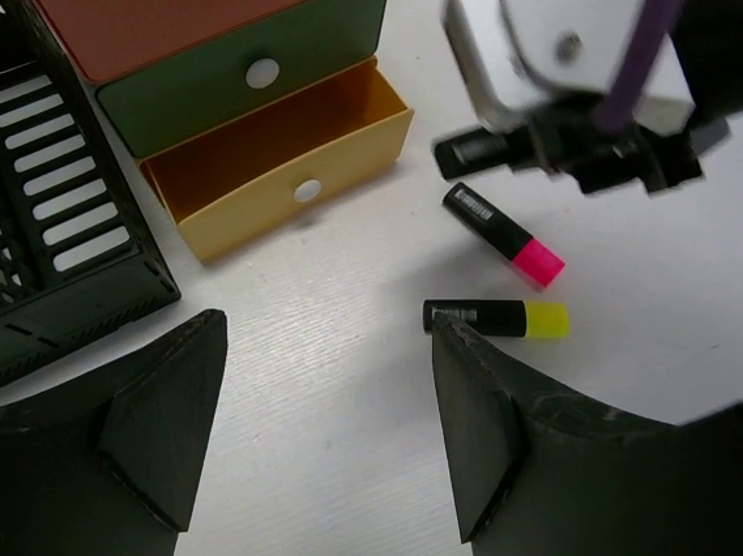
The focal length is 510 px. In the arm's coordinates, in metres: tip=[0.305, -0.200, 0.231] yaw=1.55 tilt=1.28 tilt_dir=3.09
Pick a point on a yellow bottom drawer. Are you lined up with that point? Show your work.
Yellow bottom drawer: pixel (248, 201)
Spot straight below the gripper: (312, 414)
Offset right in the picture ≈ -0.048 m
Offset up in the picture ≈ 0.133 m
Picture right, in the arm's axes = (cos(yaw), sin(yaw)) = (cos(1.55), sin(1.55)) = (0.021, 1.000)
Picture up, in the arm's axes = (-sin(yaw), cos(yaw)) = (-1.000, 0.021)
Move = offset right * picture right + offset up * picture up = -0.048 * (0.021, 1.000) + 0.133 * (-1.000, 0.021) = (-0.134, -0.045) m
Target = tip + move = (0.305, -0.200) + (-0.134, -0.045) = (0.171, -0.245) m
Length of the move = sqrt((-0.134)^2 + (-0.045)^2) = 0.141 m
Lined up (within 0.02 m)? 0.141 >= 0.02, so no
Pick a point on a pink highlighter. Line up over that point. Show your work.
Pink highlighter: pixel (536, 261)
Spot straight below the gripper: (312, 414)
Offset right in the picture ≈ 0.166 m
Offset up in the picture ≈ 0.110 m
Picture right, in the arm's axes = (cos(yaw), sin(yaw)) = (cos(1.55), sin(1.55)) = (0.021, 1.000)
Picture up, in the arm's axes = (-sin(yaw), cos(yaw)) = (-1.000, 0.021)
Move = offset right * picture right + offset up * picture up = 0.166 * (0.021, 1.000) + 0.110 * (-1.000, 0.021) = (-0.107, 0.168) m
Target = tip + move = (0.305, -0.200) + (-0.107, 0.168) = (0.198, -0.032) m
Length of the move = sqrt((-0.107)^2 + 0.168^2) = 0.199 m
Lined up before moving (within 0.02 m)? 0.199 >= 0.02, so no
